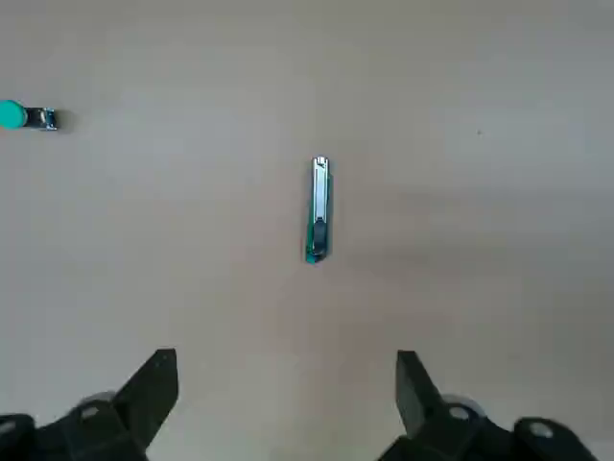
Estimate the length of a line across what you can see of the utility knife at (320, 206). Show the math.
True span ≈ 17.3 cm
Edges: (316, 262), (324, 156)
Span in pixels = √((324 − 316)² + (262 − 156)²) = 106 px
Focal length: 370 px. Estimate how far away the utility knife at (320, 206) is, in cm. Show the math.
Depth = focal length × true span ÷ span in pixels = 370 × 17.3 ÷ 106 = 60.4 cm
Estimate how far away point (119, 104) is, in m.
0.58
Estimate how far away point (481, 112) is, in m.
0.58
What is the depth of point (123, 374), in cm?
66.0
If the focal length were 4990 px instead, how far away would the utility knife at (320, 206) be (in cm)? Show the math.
Depth = focal length × true span ÷ span in pixels = 4990 × 17.3 ÷ 106 = 814.4 cm
